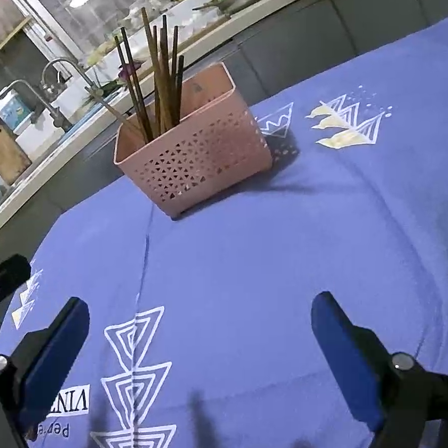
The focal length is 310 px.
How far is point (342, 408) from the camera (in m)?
0.152
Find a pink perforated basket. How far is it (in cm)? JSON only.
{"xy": [217, 146], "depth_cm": 33.0}
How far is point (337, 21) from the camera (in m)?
0.780
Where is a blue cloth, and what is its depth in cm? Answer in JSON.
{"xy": [405, 221], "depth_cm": 20.2}
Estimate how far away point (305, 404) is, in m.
0.168
